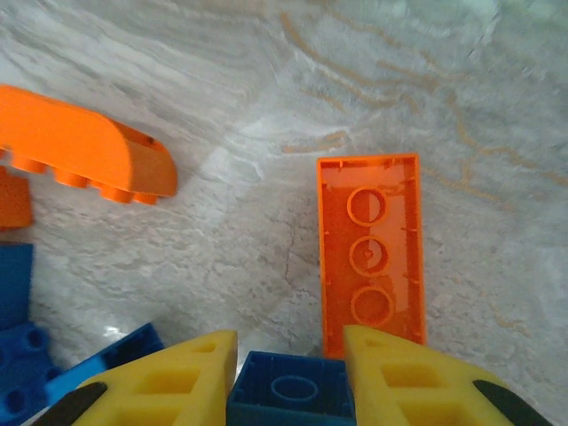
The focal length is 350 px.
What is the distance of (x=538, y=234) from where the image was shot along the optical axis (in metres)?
0.116

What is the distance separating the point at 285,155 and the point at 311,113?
1.8 cm

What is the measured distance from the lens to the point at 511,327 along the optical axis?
0.381 feet

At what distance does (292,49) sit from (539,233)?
0.351 ft

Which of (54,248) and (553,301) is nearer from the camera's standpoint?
(553,301)

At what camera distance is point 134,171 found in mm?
101

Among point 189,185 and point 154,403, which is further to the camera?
point 189,185

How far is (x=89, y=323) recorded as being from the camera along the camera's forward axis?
0.436ft

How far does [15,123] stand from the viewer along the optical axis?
103 millimetres

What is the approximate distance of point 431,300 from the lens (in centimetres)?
11.9

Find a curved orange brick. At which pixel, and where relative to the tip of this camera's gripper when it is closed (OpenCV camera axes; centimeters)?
(83,146), offset (-6.0, -5.5, 0.7)

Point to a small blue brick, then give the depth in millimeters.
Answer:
[290, 390], 90 millimeters

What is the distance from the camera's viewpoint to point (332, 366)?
0.299 feet

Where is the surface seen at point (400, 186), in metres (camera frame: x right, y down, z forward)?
(0.038, -0.009, 0.115)

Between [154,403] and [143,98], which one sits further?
[143,98]

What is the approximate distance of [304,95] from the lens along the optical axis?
0.410ft

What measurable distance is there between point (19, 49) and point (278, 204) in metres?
0.122

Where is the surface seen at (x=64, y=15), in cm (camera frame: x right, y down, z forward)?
(-8.8, -7.8, 13.6)

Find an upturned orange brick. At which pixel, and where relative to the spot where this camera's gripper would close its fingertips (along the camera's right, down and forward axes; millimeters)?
(370, 249), offset (27, -23, 21)

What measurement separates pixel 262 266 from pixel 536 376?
100 millimetres
